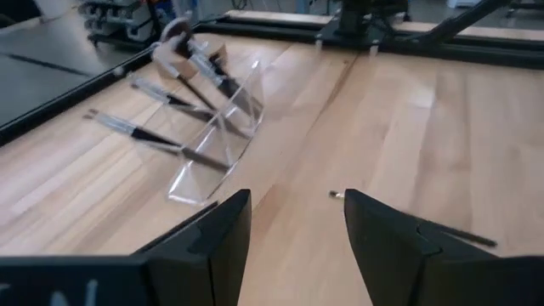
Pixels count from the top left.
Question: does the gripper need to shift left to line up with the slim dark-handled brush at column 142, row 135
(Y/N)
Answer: Y

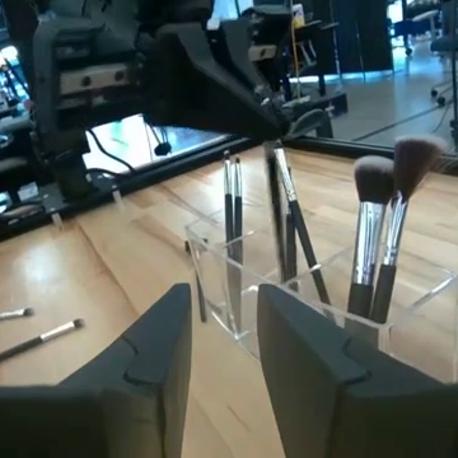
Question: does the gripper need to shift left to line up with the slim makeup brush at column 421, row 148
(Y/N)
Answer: N

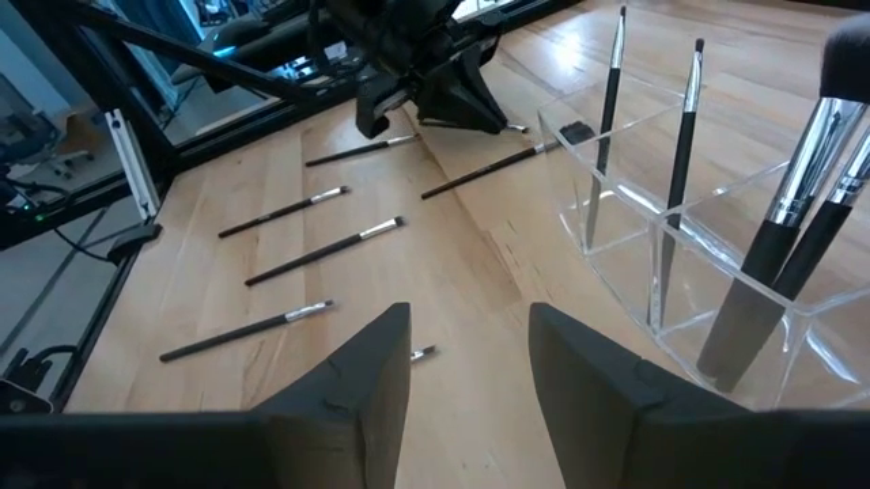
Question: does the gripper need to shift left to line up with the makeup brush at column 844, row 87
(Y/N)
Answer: N

